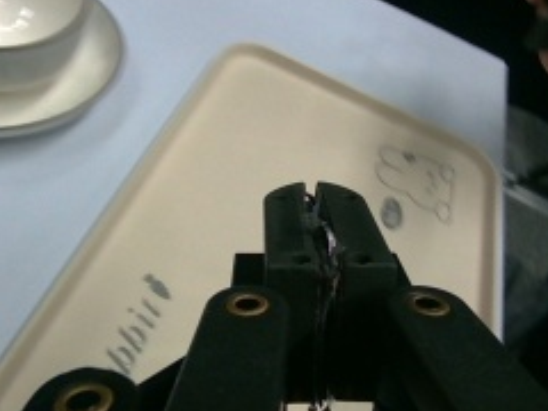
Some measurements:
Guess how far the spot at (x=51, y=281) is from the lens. Approximately 280 millimetres.
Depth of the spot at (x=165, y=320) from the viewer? Approximately 285 millimetres.
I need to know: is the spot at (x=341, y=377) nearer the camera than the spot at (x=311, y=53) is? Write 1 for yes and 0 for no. 1
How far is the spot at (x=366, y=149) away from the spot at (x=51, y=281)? Approximately 269 millimetres.
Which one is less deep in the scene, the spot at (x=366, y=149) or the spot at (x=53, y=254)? The spot at (x=53, y=254).
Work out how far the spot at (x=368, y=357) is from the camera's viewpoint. Approximately 84 millimetres.
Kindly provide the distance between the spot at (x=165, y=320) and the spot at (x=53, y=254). Approximately 78 millimetres.
